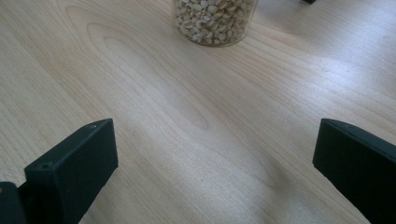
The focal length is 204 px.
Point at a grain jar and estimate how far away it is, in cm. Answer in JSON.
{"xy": [215, 22], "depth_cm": 14.1}
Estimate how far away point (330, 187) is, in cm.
10.8
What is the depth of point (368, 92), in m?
0.148
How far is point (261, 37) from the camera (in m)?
0.171
